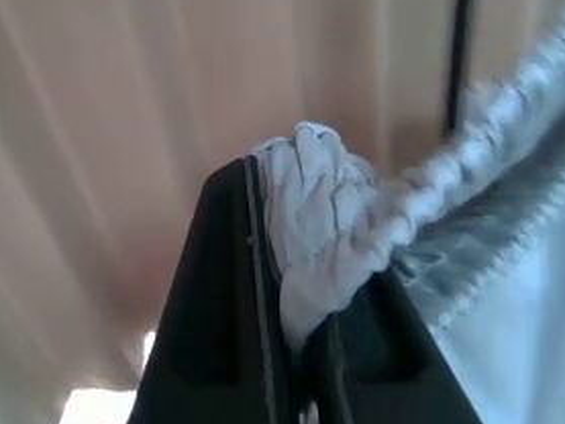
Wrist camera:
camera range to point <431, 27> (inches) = 44
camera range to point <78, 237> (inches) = 35
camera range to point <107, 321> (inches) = 40
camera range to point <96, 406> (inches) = 44
